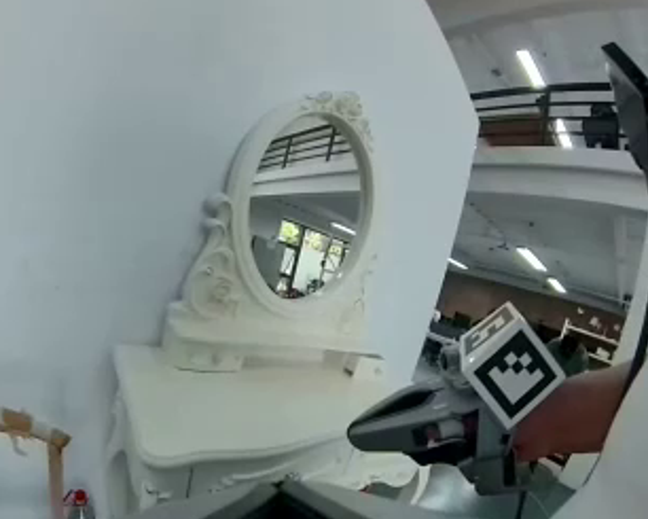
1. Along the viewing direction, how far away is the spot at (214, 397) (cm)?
56.2 cm
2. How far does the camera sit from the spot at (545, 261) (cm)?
539.5 cm
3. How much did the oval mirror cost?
Can't tell from the photo.
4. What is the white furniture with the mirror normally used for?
Grooming and applying makeup.
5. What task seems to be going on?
Unclear; perhaps using a handheld gripper near a dressing table.
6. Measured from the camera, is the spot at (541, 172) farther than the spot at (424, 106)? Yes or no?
Yes
